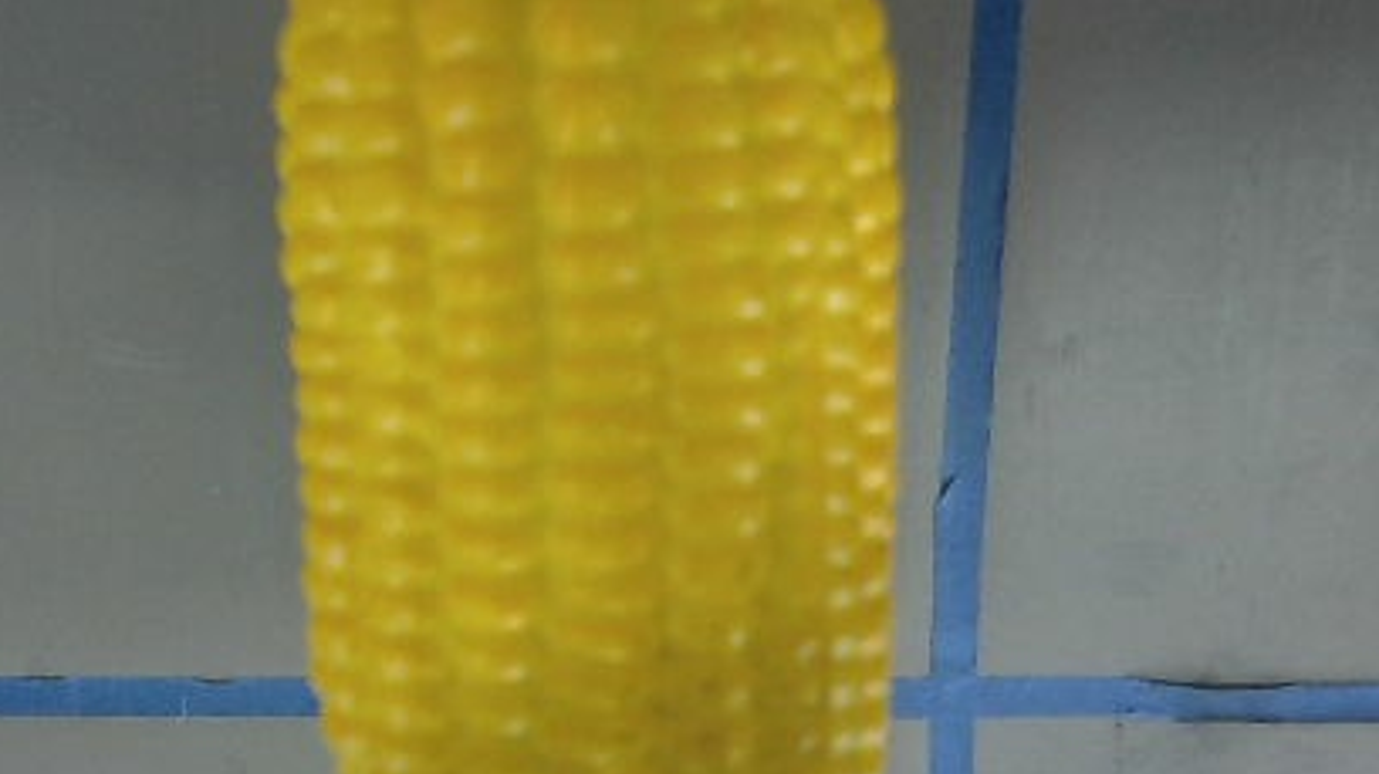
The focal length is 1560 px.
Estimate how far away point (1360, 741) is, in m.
0.355
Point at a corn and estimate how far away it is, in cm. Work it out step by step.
Pixel: (586, 96)
Edges: (305, 505), (890, 505)
Span in pixels = 890 - 305 = 585 px
Actual span ≈ 4.5 cm
Depth = focal length × actual span / span in pixels = 1560 × 4.5 / 585 = 12.0 cm
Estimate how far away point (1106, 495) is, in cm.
34.2
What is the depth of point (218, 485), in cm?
34.7
